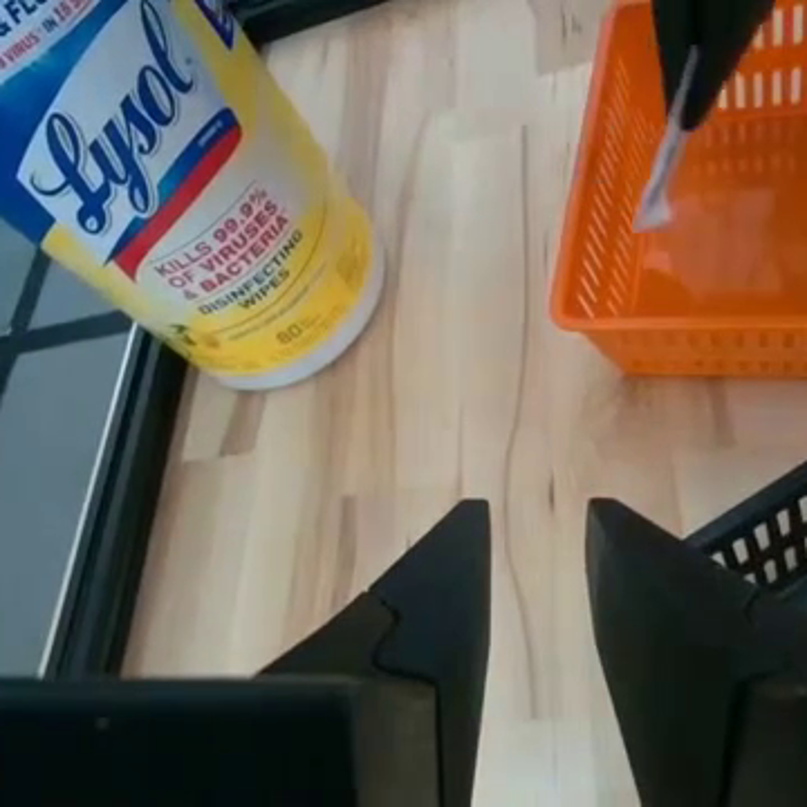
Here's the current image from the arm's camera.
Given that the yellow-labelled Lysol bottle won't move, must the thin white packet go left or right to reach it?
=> left
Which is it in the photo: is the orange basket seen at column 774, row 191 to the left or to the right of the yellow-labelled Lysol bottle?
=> right
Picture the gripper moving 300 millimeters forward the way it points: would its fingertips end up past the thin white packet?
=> yep
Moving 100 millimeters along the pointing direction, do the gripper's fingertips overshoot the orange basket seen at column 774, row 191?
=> nope
